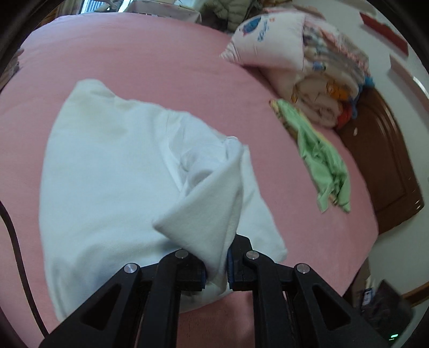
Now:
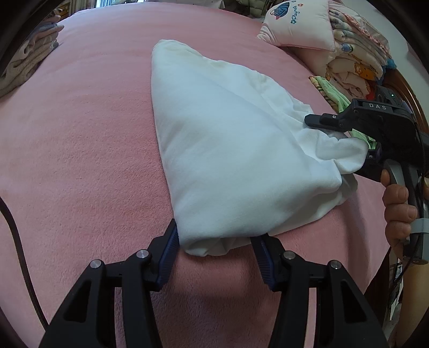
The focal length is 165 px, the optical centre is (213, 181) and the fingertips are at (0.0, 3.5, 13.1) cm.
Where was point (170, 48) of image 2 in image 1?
[74, 97]
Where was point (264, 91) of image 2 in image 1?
[166, 138]
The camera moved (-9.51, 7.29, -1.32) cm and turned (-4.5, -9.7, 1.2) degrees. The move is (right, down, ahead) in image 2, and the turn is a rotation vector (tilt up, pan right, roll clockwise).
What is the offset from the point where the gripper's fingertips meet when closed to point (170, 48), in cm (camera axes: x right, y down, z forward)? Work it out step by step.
In image 1: (74, 97)
Lens distortion: too large to triangulate
Depth by eye ≈ 17.4 cm
Right of the camera ≈ -6.2 cm
Down from the camera ≈ -19.2 cm
From the fingertips = (right, down, depth) − fingertips = (-6.2, -19.2, 17.4) − (0.0, 3.5, 13.1) = (-6.2, -22.7, 4.3) cm
Would closing now pinch that exact spot? no
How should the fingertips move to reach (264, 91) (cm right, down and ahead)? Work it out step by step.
In image 1: (166, 138)
Lens distortion: too large to triangulate
Depth by eye ≈ 21.4 cm
Right of the camera ≈ 7.6 cm
Down from the camera ≈ -13.6 cm
From the fingertips = (right, down, depth) − fingertips = (7.6, -13.6, 21.4) − (0.0, 3.5, 13.1) = (7.6, -17.1, 8.3) cm
Would closing now pinch that exact spot? no
